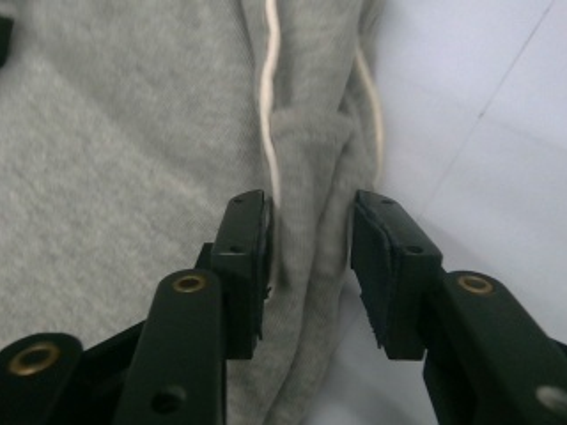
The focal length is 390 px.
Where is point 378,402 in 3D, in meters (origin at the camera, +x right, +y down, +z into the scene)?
(0.026, 0.053, 0.107)

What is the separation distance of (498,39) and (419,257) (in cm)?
11.4

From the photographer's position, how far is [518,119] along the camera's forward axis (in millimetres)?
130

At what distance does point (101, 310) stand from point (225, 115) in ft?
0.230

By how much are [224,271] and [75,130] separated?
0.099 meters

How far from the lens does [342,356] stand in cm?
10.3

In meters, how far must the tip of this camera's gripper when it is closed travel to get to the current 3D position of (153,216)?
0.048

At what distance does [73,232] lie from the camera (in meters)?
0.119

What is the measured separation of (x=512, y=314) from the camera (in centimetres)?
6.3

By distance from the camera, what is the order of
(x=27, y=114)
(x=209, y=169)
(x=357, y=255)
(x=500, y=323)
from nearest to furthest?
(x=500, y=323), (x=357, y=255), (x=209, y=169), (x=27, y=114)

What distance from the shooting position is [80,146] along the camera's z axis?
0.134m

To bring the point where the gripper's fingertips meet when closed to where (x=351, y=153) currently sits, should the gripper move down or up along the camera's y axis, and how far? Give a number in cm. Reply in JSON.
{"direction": "up", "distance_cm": 2.3}

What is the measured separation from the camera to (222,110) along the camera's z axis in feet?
0.418

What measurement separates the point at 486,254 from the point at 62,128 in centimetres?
14.9

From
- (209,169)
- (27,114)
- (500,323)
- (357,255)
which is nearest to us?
(500,323)

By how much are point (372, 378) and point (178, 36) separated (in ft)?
0.436

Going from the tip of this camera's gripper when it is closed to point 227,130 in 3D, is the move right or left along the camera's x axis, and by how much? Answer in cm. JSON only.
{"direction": "left", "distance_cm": 2.6}

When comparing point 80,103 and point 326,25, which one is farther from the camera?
point 80,103

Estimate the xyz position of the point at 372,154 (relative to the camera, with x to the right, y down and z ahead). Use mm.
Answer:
(29, -18, 124)

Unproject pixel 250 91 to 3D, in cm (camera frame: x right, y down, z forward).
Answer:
(-1.1, -4.0, 12.7)

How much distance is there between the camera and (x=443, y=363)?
6.7 centimetres

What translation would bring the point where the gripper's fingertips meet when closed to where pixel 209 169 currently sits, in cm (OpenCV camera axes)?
(-3.1, -2.0, 0.8)

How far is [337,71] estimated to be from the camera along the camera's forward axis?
0.106 meters

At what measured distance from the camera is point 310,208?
0.097 meters

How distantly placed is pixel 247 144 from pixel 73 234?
0.061 meters

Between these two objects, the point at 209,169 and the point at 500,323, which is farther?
the point at 209,169

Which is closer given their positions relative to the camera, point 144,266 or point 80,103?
point 144,266
